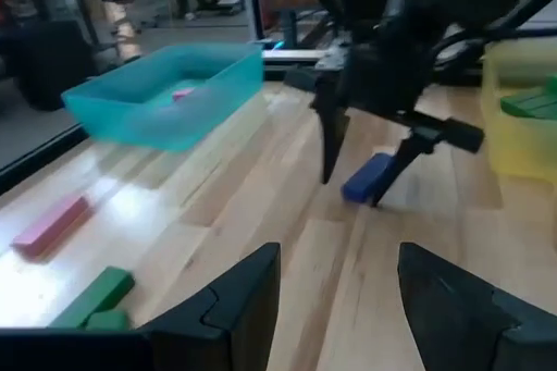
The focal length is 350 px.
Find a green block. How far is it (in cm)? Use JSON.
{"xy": [109, 320], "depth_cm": 24.2}
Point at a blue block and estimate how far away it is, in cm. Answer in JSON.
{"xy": [358, 188], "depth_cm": 34.3}
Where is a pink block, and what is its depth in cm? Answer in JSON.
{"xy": [39, 235], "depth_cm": 32.1}
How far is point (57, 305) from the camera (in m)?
0.274
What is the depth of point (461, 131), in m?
0.277
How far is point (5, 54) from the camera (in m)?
2.742
